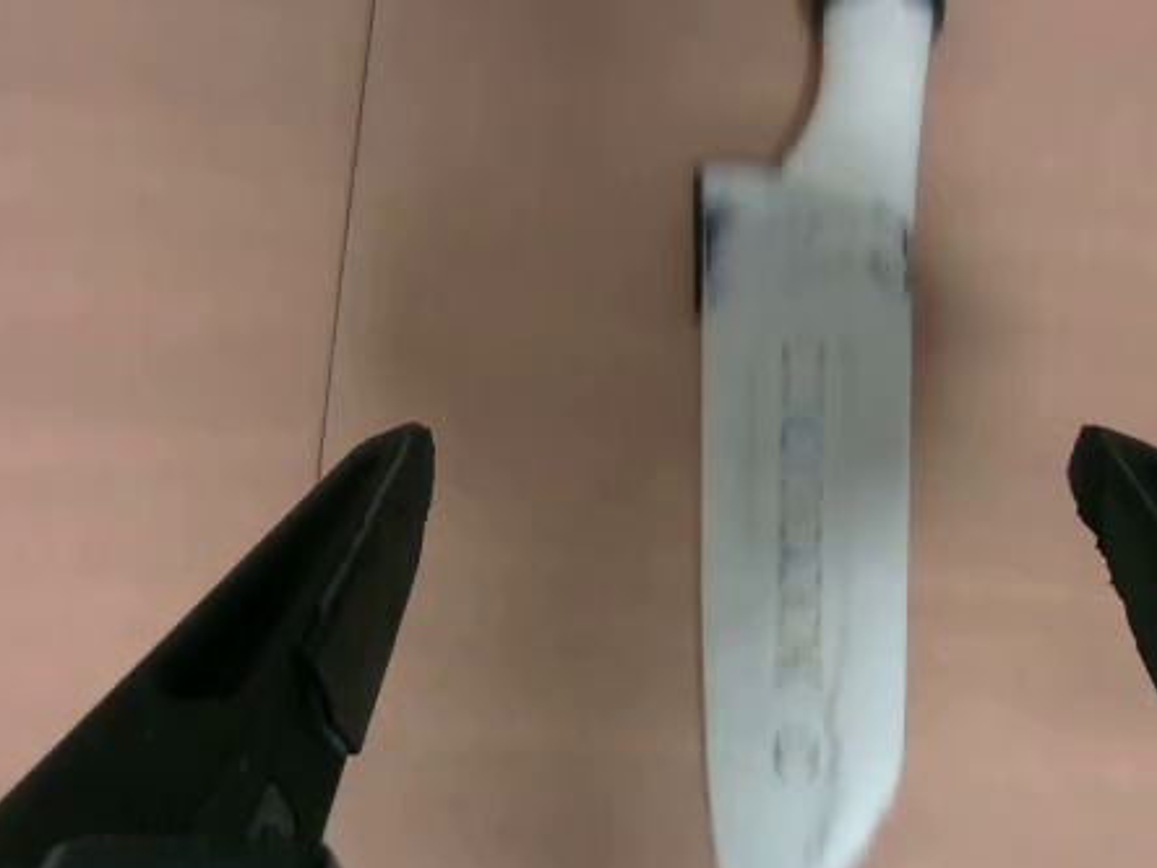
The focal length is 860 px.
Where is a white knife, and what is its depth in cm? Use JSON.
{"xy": [806, 298], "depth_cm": 18.8}
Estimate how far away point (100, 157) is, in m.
0.195
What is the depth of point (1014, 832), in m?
0.194
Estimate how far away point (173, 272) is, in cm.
19.3
